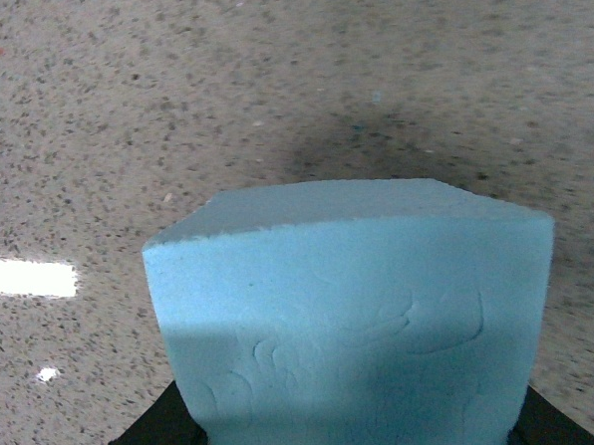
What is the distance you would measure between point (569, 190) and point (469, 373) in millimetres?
105

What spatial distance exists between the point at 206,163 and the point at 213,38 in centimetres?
4.6

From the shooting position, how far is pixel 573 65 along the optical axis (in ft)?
0.424

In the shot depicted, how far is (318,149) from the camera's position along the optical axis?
0.478 ft

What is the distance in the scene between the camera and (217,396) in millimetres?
61

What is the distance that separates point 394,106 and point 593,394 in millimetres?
124

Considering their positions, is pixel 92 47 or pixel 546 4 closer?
pixel 546 4

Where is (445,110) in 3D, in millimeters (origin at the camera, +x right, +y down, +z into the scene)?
(51, -39, 137)

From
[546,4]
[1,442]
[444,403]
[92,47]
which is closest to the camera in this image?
[444,403]

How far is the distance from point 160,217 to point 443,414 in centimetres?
12.8

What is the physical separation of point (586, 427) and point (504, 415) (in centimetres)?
11.4

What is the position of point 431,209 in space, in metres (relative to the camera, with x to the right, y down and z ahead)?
(0.020, -0.002, 0.061)

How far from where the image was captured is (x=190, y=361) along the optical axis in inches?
2.38

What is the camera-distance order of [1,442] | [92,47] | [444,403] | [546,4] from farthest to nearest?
1. [1,442]
2. [92,47]
3. [546,4]
4. [444,403]

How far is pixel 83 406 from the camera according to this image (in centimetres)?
17.5

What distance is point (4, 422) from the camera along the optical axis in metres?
0.183

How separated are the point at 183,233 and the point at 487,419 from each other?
5.5cm

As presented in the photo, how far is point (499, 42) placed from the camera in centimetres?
13.2

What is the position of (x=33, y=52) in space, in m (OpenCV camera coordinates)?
(-0.108, -0.070, 0.160)

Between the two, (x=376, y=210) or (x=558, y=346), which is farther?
(x=558, y=346)

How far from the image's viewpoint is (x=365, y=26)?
138 millimetres

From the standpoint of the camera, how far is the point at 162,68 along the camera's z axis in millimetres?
151

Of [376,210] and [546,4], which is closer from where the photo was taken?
[376,210]
